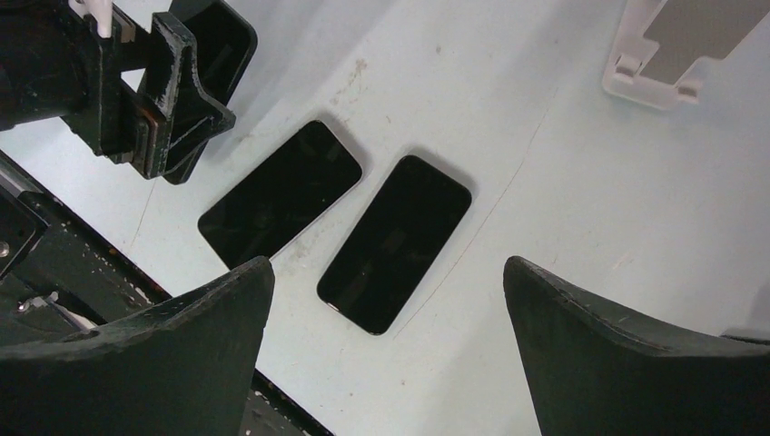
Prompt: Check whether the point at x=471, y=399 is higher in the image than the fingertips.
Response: No.

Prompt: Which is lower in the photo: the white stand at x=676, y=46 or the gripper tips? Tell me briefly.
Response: In the photo, the gripper tips appear lower than the white stand at x=676, y=46.

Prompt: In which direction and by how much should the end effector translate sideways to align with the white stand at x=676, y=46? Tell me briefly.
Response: 0.216 metres right.

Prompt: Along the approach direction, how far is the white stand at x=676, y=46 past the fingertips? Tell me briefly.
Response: Approx. 0.201 metres.

